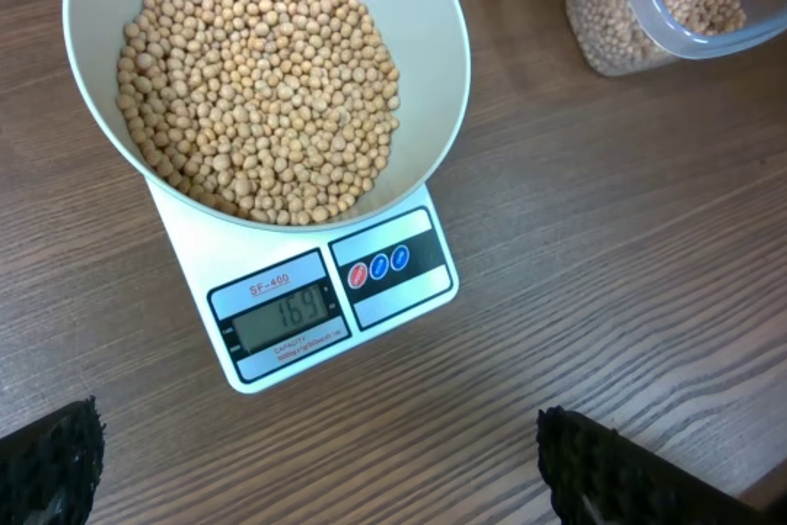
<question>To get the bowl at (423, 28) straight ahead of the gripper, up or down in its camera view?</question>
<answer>up</answer>
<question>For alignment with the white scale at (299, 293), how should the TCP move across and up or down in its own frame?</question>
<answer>left: 18 millimetres, down: 61 millimetres</answer>
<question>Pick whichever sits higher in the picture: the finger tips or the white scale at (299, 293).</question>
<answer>the white scale at (299, 293)</answer>
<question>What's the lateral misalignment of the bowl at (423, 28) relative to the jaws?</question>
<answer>right: 45 millimetres</answer>
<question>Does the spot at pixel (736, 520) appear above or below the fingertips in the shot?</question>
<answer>below</answer>
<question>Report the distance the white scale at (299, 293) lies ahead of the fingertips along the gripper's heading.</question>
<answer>approximately 161 millimetres</answer>
